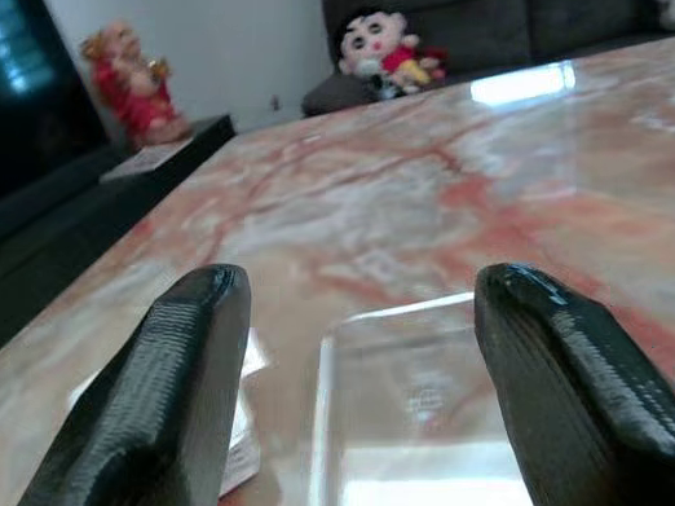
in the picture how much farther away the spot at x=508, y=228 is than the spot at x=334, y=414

11.3 cm

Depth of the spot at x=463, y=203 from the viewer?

40.8 cm

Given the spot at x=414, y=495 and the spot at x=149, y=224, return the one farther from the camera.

the spot at x=149, y=224

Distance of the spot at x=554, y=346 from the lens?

7.1 cm

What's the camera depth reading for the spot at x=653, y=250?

29.5 cm

